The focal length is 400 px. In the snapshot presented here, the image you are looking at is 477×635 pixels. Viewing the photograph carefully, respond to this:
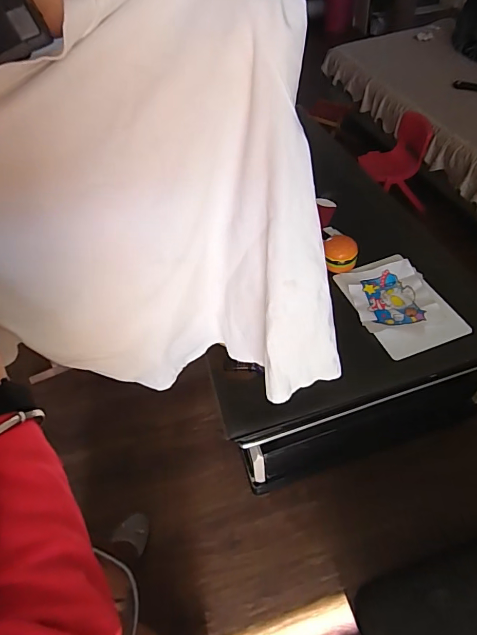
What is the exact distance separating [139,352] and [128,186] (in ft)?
0.837

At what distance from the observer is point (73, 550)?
23.8 cm

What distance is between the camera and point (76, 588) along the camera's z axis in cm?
22.6

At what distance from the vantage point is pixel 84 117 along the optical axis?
0.945 ft

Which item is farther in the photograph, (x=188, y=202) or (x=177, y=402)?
(x=177, y=402)

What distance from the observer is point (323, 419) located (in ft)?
2.761

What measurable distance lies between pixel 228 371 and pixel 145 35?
732mm

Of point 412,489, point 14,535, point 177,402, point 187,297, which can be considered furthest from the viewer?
point 177,402

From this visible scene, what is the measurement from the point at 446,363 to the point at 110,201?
0.764m

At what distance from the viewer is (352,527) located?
3.403 feet

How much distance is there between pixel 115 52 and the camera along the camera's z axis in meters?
0.257

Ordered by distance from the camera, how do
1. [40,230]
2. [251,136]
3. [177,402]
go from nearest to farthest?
[251,136] < [40,230] < [177,402]

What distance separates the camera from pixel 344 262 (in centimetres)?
99.9

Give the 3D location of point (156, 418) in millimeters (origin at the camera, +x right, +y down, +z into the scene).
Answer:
(-253, 308, 1281)

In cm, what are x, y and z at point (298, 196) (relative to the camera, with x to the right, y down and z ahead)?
(5.3, -10.7, 33.9)

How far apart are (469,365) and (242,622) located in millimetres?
764

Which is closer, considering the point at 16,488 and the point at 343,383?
the point at 16,488

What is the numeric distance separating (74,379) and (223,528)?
0.667 meters

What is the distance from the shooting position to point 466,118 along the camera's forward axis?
1.724 m

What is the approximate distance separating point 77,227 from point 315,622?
1.007 metres

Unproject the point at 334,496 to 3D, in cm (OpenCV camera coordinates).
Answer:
(25.2, 45.9, 107.9)

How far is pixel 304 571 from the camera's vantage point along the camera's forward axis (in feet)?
3.326

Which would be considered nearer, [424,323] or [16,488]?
[16,488]
